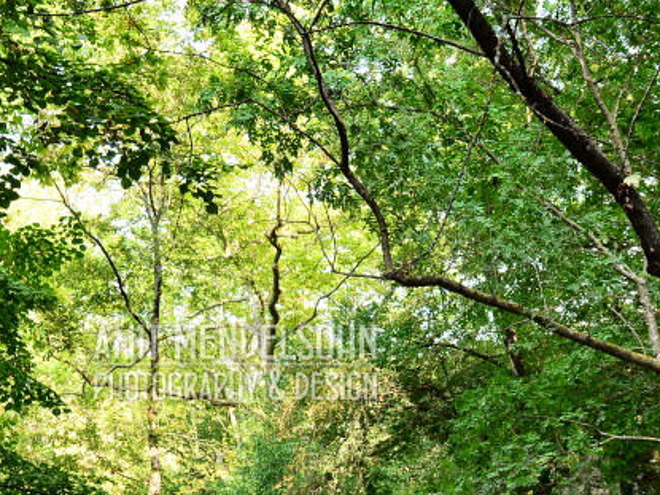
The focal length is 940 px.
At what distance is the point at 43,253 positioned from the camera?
988 cm

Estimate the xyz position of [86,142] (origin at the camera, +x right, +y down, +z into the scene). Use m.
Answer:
(-1.68, -0.71, 6.45)

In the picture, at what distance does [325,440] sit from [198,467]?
252 inches

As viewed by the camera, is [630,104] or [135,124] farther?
[630,104]

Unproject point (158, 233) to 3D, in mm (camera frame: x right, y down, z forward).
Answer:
(-3421, -253, 18457)

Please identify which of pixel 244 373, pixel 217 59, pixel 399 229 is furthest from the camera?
pixel 244 373

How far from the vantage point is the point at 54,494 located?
8.37 metres

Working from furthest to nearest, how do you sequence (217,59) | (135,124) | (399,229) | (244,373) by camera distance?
(244,373) > (217,59) > (399,229) > (135,124)

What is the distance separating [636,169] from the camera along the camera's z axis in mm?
12217

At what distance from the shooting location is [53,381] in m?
19.5

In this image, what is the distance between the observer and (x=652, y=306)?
1069 centimetres

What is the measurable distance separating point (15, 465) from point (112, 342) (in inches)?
480

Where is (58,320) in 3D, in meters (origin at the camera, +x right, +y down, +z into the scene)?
(-5.13, 1.38, 17.23)

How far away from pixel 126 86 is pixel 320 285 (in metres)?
14.6

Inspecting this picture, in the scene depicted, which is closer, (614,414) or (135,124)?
(135,124)

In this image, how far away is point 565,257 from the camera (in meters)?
12.4

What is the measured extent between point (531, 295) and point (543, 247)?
753mm

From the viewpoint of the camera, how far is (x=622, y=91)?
9.41m

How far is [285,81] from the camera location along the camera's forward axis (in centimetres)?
944

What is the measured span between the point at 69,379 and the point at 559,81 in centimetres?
1240

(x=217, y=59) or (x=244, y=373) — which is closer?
(x=217, y=59)

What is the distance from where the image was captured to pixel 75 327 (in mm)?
18374

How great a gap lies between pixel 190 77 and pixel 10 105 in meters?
11.1
